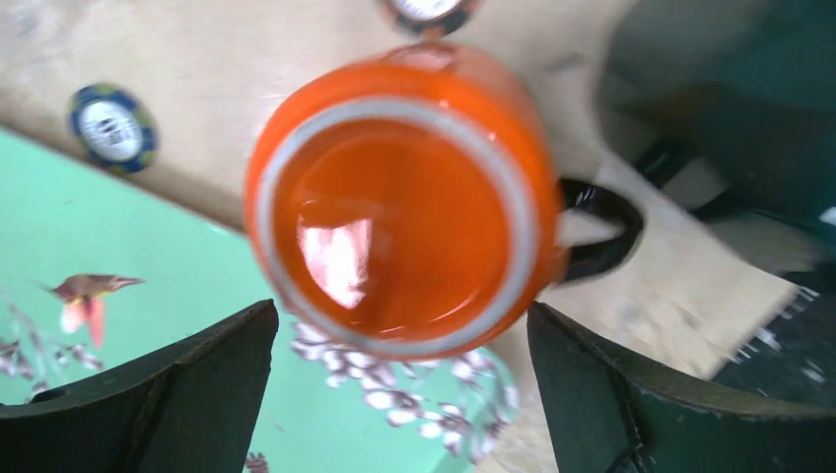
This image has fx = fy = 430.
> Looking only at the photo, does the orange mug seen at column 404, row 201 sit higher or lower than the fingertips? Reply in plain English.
In the photo, the orange mug seen at column 404, row 201 appears higher than the fingertips.
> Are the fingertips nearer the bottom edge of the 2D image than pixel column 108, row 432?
No.
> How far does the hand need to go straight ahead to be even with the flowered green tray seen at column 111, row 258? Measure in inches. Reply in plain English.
The flowered green tray lies ahead of the gripper tips, along the gripper axis, by 2.4 in.
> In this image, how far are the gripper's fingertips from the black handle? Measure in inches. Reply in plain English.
The black handle lies roughly 3.8 in from the fingertips.
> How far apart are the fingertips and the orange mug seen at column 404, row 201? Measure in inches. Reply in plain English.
Measured at the fingertips, my distance to the orange mug is 2.0 in.
